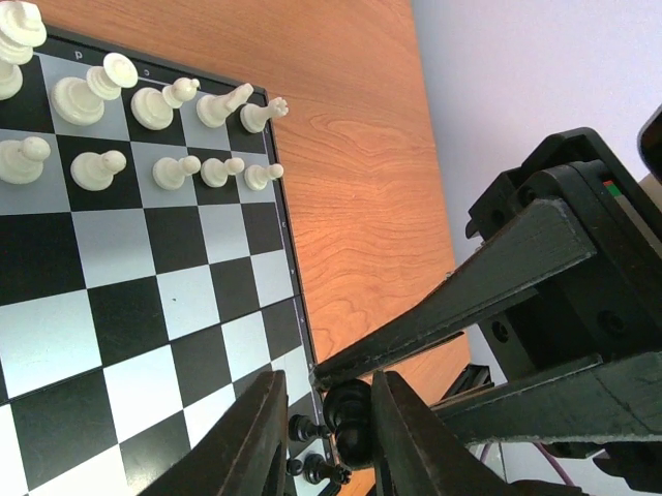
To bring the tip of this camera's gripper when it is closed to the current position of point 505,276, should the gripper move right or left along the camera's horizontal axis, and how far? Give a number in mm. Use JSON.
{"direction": "right", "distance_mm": 45}

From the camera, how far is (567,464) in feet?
1.968

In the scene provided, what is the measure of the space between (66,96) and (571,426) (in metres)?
0.197

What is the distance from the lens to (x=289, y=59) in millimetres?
327

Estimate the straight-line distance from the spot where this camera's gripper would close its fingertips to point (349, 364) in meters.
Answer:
0.010

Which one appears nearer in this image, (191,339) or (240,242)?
(191,339)

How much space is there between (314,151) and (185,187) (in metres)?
0.154

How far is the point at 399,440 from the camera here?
6.4 centimetres

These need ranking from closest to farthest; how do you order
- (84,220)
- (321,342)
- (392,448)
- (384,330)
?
(392,448), (384,330), (84,220), (321,342)

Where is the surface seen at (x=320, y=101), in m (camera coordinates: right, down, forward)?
(-0.006, -0.131, 0.358)

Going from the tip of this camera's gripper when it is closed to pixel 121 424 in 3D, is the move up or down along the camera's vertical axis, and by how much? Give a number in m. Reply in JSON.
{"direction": "down", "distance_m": 0.038}

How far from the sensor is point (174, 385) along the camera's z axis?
0.187m

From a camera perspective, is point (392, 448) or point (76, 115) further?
point (76, 115)

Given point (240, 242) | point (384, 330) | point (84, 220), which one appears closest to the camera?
point (384, 330)

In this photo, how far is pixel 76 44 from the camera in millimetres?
172

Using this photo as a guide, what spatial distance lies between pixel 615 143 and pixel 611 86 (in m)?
0.077

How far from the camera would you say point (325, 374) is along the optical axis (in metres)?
0.102

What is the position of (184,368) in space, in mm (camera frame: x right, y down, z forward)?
(-68, 57, 193)

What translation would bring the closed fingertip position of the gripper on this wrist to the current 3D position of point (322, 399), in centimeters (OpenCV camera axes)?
(-0.4, 6.9, 18.3)

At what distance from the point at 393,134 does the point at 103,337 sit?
39.9 centimetres

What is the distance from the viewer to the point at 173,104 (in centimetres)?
18.6

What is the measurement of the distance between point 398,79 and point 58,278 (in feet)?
1.569

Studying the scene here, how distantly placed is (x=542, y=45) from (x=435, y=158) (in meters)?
0.220

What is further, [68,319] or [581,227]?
[68,319]

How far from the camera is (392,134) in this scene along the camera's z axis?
481 mm

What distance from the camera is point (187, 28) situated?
244 mm

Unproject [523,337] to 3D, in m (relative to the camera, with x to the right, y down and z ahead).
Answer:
(0.067, 0.030, 0.137)
